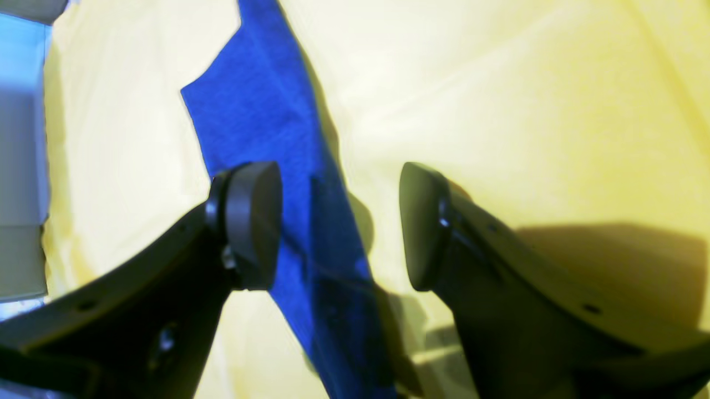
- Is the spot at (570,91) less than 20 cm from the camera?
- Yes.
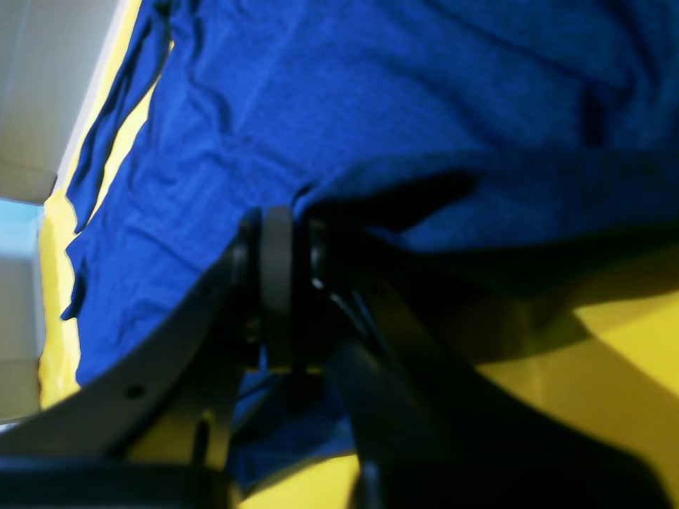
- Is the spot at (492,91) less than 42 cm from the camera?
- Yes.
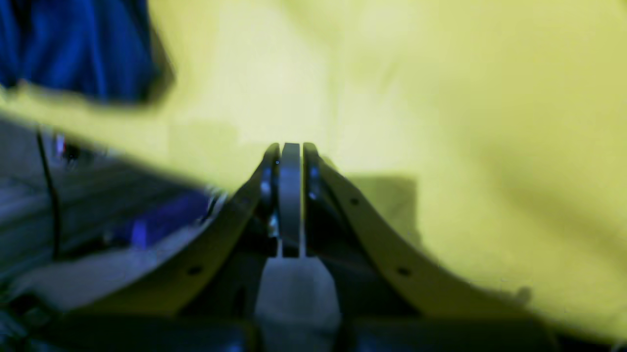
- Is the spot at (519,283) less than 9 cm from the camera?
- No.
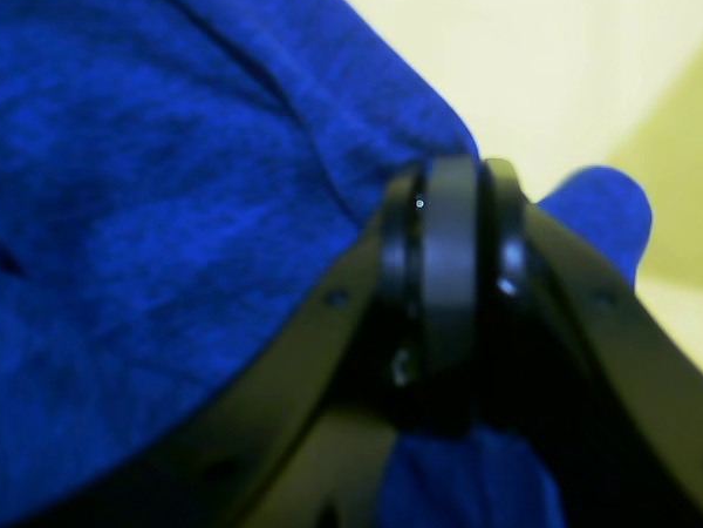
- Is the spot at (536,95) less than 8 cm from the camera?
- No.
